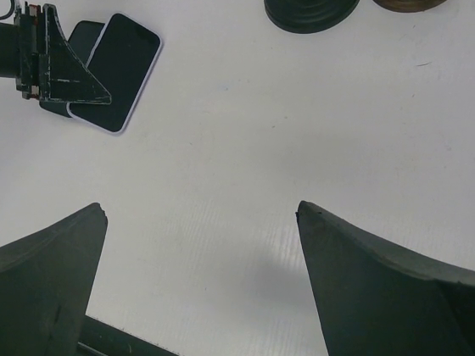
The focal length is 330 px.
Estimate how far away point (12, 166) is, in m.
0.491
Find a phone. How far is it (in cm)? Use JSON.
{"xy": [125, 52], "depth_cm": 46.1}
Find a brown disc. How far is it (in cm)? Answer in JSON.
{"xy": [391, 1], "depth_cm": 35.5}
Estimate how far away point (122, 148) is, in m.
0.431
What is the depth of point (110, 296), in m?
0.383
